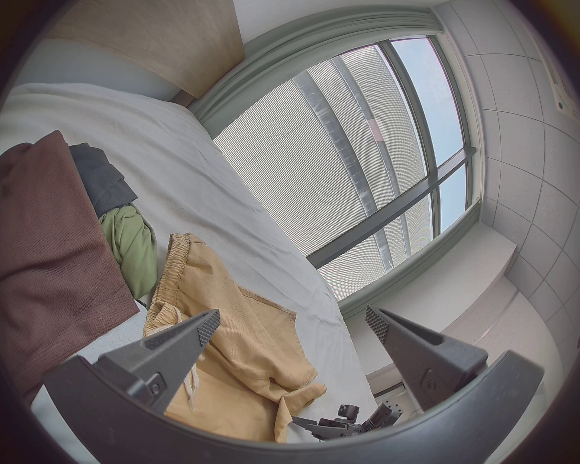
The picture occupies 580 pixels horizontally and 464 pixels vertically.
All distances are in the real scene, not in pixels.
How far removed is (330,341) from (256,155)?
1.23 m

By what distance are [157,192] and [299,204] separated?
42.50 inches

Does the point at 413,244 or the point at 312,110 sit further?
the point at 413,244

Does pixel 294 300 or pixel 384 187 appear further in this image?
pixel 384 187

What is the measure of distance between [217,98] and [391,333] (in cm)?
116.4

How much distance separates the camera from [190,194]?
384mm

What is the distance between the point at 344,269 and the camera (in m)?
1.59

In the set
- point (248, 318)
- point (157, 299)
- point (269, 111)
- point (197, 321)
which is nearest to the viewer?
point (197, 321)

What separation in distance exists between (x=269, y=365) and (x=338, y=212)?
1.32 metres

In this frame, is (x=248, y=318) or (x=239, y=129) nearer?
(x=248, y=318)

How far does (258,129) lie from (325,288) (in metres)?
1.35

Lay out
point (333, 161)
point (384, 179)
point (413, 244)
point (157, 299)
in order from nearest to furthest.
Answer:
point (157, 299), point (333, 161), point (384, 179), point (413, 244)

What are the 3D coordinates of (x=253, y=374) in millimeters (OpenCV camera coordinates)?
(-58, 226, 190)

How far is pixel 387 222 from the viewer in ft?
4.45

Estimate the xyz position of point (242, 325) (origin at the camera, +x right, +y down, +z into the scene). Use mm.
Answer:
(-77, 149, 221)

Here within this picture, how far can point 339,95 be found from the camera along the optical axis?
90.1 cm

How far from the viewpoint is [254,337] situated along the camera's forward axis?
0.24 m

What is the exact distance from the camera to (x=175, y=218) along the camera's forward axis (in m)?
0.29

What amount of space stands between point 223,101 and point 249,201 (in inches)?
25.40

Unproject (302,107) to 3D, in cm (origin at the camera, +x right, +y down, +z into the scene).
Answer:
(8.7, -87.7, 92.4)

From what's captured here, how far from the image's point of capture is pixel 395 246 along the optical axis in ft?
5.26

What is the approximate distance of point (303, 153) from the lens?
108.8cm

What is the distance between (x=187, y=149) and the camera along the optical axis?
480 mm
